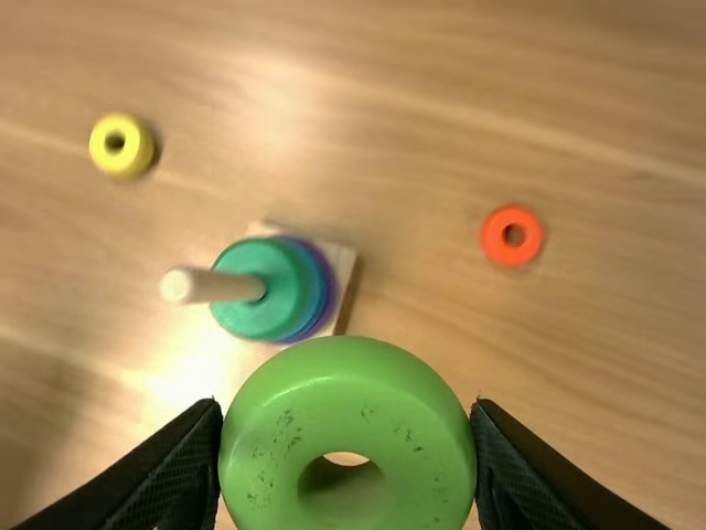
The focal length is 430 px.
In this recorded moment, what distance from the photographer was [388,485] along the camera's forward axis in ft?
0.274

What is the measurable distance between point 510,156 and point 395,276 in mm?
126

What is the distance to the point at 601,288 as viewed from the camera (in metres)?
0.313

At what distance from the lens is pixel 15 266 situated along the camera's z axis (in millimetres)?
358

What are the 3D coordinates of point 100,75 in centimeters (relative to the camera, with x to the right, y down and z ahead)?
(-20.7, -16.2, 35.9)

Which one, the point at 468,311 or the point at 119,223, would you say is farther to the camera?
the point at 119,223

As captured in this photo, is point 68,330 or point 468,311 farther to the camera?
point 68,330

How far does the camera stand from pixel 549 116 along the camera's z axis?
1.057 feet

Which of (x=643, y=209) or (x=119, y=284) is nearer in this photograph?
(x=643, y=209)

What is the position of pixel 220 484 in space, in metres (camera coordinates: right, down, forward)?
(-0.025, 0.043, 0.084)

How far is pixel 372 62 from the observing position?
337 mm

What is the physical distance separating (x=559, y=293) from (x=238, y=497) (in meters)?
0.295

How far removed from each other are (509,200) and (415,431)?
28.0 centimetres

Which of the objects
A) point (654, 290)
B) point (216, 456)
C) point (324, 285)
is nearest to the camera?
point (216, 456)

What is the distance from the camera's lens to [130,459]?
2.57 inches

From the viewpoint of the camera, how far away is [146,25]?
357 mm

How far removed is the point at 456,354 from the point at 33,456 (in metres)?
0.352

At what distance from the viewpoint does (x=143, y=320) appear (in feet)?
1.132

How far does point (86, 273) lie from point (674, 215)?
46.0 cm

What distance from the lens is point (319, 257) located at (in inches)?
11.45

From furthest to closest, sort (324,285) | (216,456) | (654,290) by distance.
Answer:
(654,290) → (324,285) → (216,456)

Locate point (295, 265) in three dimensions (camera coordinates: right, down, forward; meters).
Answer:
(-0.029, -0.001, 0.243)

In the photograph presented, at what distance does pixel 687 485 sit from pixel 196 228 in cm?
41.0
